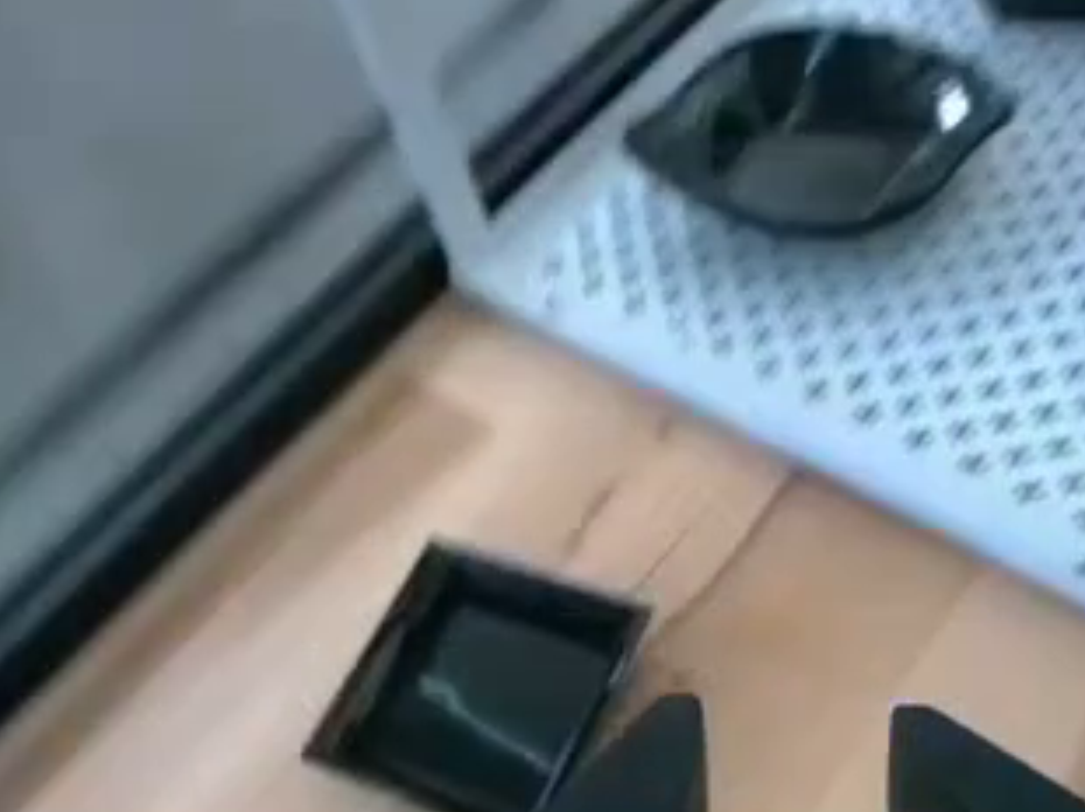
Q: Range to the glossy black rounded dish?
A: 327 mm
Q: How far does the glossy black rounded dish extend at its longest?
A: 105 mm
